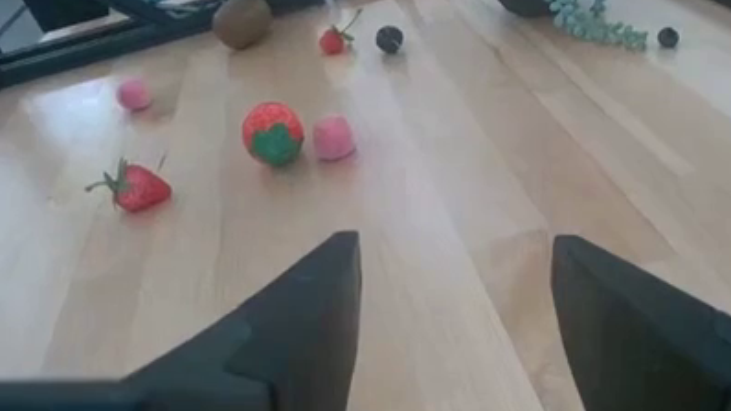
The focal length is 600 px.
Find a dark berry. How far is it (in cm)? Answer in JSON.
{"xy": [392, 37], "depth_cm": 53.0}
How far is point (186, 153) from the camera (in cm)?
46.1
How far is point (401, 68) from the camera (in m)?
0.505
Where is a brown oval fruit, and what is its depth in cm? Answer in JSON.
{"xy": [245, 15], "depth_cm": 61.0}
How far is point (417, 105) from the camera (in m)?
0.448
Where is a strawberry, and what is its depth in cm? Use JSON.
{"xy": [138, 189], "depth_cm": 40.1}
